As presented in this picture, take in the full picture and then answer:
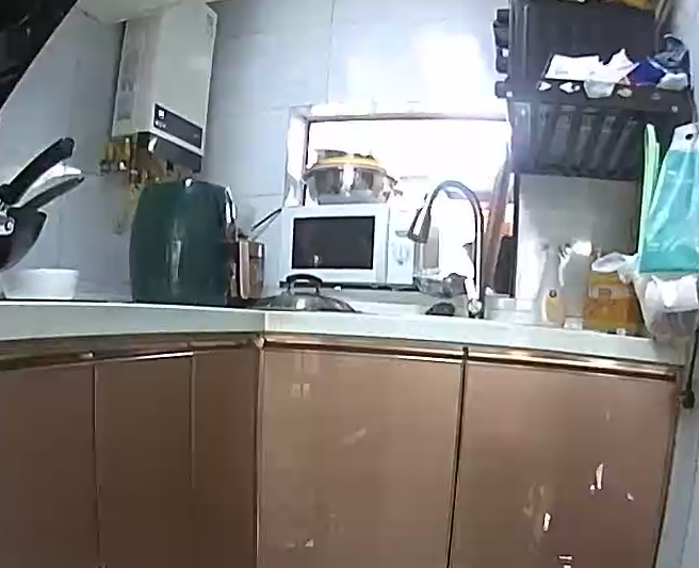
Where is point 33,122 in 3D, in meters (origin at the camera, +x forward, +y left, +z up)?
(1.457, 0.757, 0.444)

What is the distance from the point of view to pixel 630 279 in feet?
3.992

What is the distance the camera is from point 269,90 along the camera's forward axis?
6.881ft

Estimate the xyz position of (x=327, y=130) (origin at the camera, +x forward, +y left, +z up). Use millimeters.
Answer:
(2129, 70, 513)

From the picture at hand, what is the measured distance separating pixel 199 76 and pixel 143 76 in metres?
0.253

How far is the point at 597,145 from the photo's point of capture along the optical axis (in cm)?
153.9

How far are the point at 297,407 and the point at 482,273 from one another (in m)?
0.718

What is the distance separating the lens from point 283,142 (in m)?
2.074

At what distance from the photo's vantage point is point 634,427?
1.206m

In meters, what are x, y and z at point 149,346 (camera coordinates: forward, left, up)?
(0.994, 0.313, -0.089)

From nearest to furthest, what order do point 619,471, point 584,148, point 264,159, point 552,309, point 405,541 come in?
point 619,471, point 405,541, point 584,148, point 552,309, point 264,159

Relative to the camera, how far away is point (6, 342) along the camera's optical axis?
680 mm

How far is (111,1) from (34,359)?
1.236 meters

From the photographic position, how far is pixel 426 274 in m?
1.842

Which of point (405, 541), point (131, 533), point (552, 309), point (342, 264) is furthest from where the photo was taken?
point (342, 264)

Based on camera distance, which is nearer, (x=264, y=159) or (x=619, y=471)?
(x=619, y=471)

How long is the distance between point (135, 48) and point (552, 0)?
1102mm

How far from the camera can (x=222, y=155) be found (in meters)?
2.099

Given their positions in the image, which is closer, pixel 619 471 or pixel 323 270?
pixel 619 471

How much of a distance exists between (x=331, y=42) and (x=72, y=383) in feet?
5.272

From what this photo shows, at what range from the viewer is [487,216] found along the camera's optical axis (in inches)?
73.62

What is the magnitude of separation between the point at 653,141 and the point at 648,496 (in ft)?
2.342

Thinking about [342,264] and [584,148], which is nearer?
[584,148]
